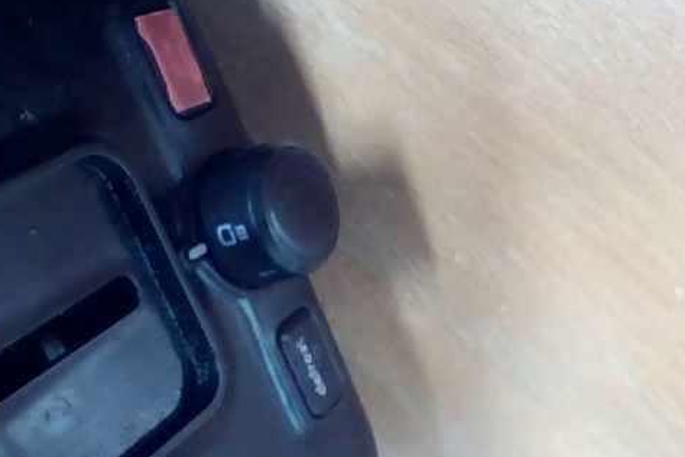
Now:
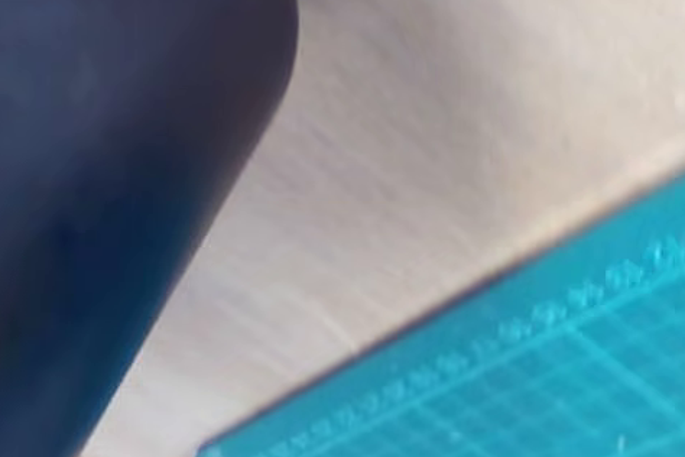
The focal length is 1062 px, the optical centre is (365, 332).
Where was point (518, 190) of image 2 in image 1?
out of view
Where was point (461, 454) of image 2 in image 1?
out of view
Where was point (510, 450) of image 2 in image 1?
out of view
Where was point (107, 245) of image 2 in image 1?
out of view
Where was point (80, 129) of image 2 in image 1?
out of view
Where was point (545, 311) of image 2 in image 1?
out of view
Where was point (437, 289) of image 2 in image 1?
out of view
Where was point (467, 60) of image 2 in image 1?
out of view
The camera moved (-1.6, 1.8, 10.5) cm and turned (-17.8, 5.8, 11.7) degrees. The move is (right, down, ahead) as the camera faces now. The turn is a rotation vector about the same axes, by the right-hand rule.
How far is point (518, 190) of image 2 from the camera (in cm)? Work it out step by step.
Same point in image 1: out of view, so can't triangulate
Depth ≈ 30.1 cm
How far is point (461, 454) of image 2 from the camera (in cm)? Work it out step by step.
Same point in image 1: out of view, so can't triangulate
Depth ≈ 39.9 cm
